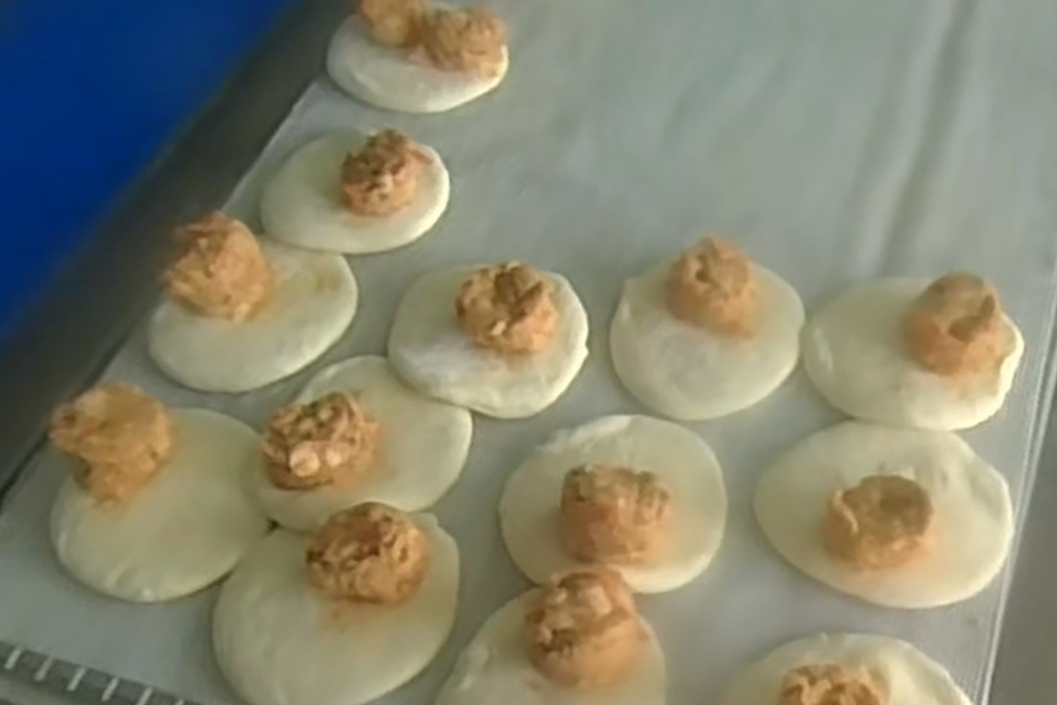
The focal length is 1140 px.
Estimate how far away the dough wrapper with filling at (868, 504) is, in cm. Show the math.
Opposite edges: (755, 515), (1013, 515)
Actual size: about 9.9 cm
Size in pixels = 1013 - 755 = 258 px
Depth = focal length * actual size / size in pixels = 1140 * 9.9 / 258 = 43.7 cm
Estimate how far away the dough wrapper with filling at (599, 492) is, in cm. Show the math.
Opposite edges: (499, 503), (727, 503)
Actual size: about 8.9 cm
Size in pixels = 727 - 499 = 228 px
Depth = focal length * actual size / size in pixels = 1140 * 8.9 / 228 = 44.5 cm
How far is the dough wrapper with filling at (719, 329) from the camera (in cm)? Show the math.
Opposite edges: (609, 329), (802, 329)
Actual size: about 8.3 cm
Size in pixels = 802 - 609 = 193 px
Depth = focal length * actual size / size in pixels = 1140 * 8.3 / 193 = 49.0 cm
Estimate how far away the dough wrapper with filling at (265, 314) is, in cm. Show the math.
Opposite edges: (151, 314), (356, 313)
Actual size: about 9.0 cm
Size in pixels = sqrt((356 - 151)^2 + (314 - 313)^2) = 205 px
Depth = focal length * actual size / size in pixels = 1140 * 9.0 / 205 = 50.0 cm
